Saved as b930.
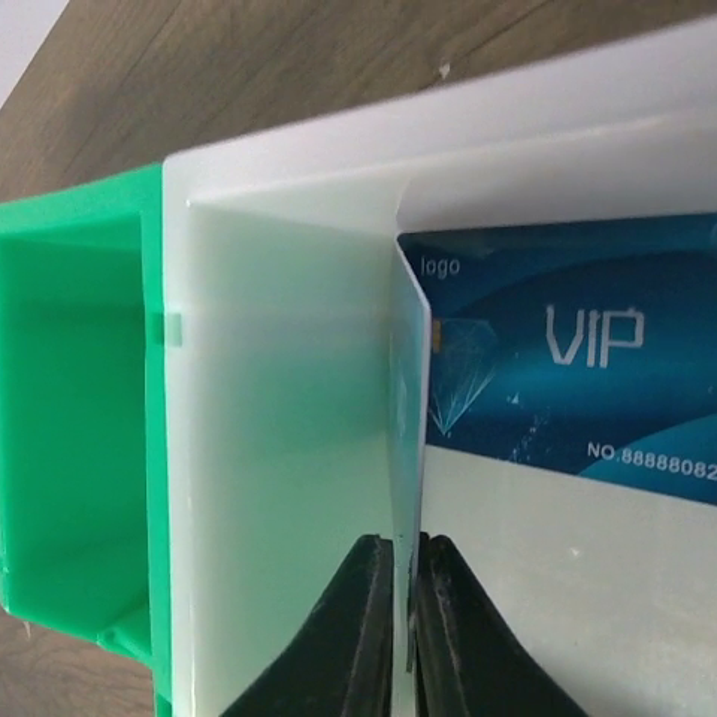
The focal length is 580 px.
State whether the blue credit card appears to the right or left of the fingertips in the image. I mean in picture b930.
right

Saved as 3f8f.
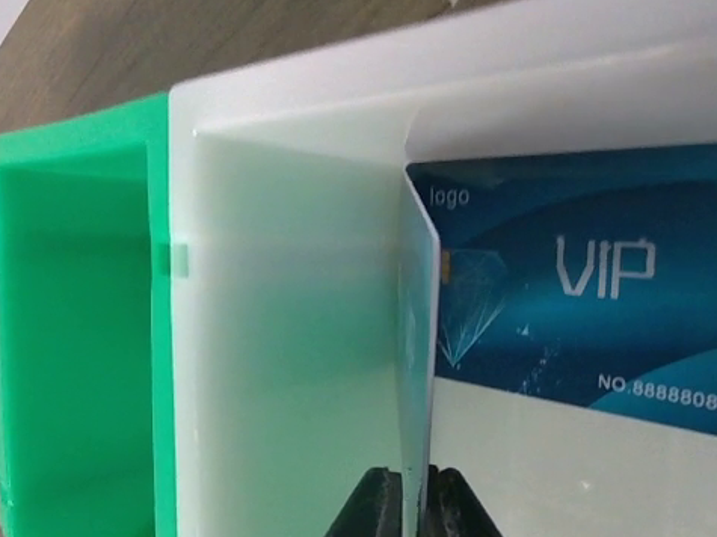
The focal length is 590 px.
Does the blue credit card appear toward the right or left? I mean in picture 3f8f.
right

